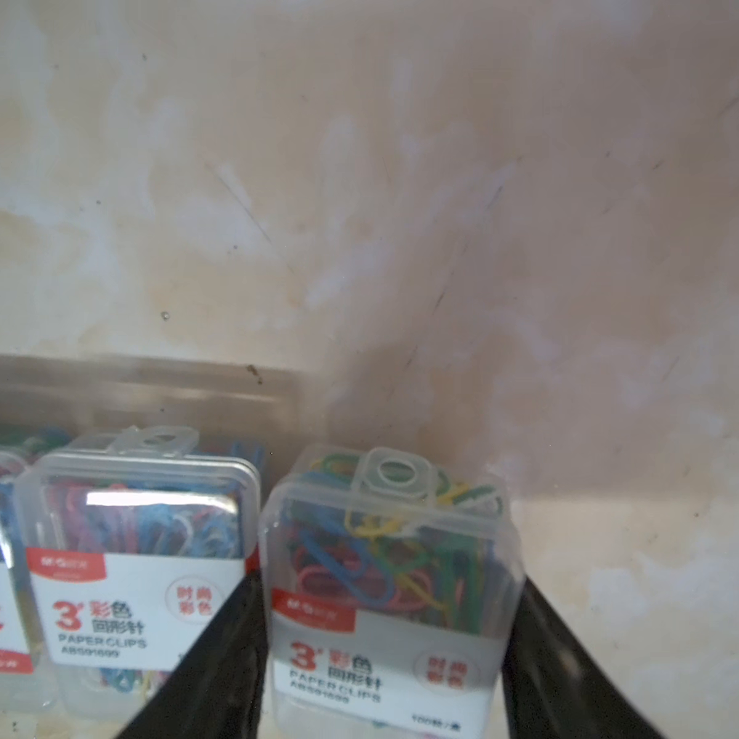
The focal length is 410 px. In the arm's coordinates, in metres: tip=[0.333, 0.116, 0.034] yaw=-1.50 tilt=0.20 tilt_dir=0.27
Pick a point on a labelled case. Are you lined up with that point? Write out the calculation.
Labelled case: pixel (388, 545)
Where the gripper would land: (383, 593)
Error right in the image ≈ 0.001 m
Error up in the image ≈ 0.021 m
Image right, in the arm's axes = (cos(yaw), sin(yaw)) = (cos(-1.50), sin(-1.50)) = (0.071, -0.997)
Image up, in the arm's axes = (-sin(yaw), cos(yaw)) = (0.997, 0.071)
Move = error right * image right + error up * image up = 0.001 * (0.071, -0.997) + 0.021 * (0.997, 0.071) = (0.021, 0.000) m
Target = tip + move = (0.333, 0.116) + (0.021, 0.000) = (0.354, 0.116) m
Distance to move = sqrt(0.021^2 + 0.000^2) = 0.021 m
Lined up (within 0.02 m)? 0.021 >= 0.02, so no
